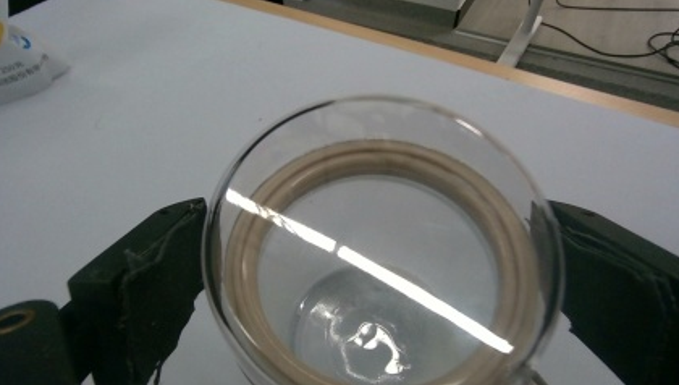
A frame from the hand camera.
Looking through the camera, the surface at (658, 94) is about 125 centimetres away.
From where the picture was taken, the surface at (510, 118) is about 25 centimetres away.
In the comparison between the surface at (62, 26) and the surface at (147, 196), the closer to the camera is the surface at (147, 196).
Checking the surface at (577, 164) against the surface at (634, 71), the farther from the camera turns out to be the surface at (634, 71).
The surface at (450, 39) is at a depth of 149 centimetres.
